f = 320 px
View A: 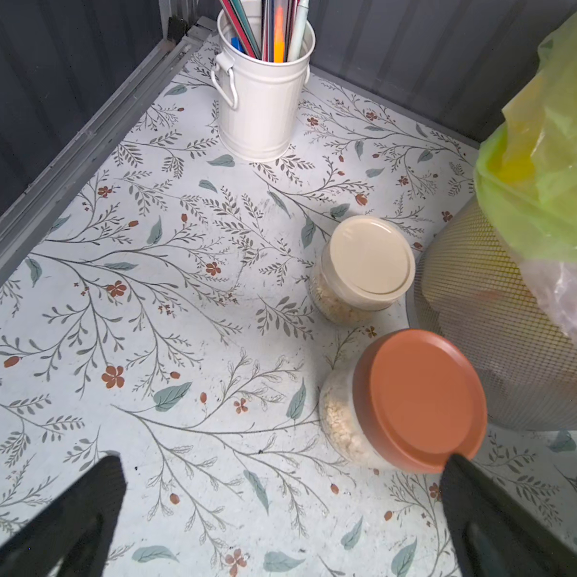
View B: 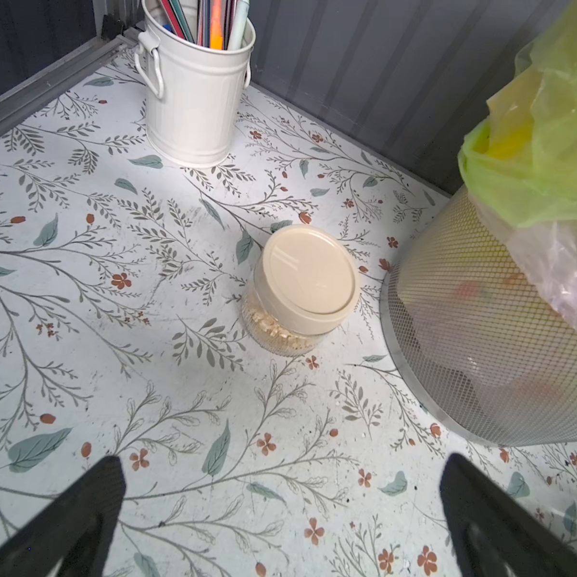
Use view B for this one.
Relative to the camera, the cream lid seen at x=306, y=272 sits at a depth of 23.5 cm.
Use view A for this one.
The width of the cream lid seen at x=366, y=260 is 7.7 cm.
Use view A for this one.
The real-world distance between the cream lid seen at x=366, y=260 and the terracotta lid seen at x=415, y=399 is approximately 11.7 cm.
